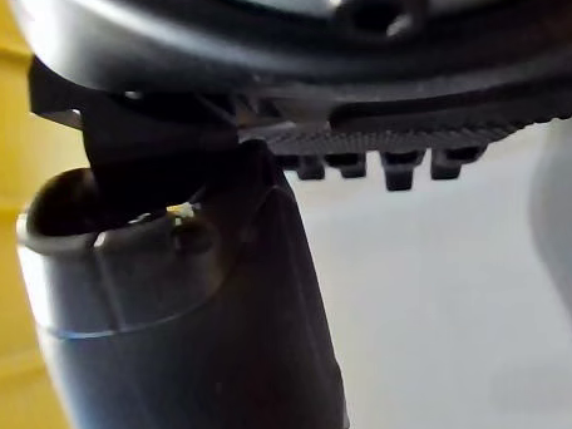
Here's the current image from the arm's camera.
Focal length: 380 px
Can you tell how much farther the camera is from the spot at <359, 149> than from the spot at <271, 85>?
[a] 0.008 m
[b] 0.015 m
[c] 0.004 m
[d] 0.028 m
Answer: d
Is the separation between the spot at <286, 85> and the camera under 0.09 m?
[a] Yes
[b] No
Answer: a
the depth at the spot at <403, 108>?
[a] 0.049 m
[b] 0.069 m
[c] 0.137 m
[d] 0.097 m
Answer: b
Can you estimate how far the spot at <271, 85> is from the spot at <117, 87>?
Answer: 0.024 m
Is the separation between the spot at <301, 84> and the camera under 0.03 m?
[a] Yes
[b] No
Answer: b
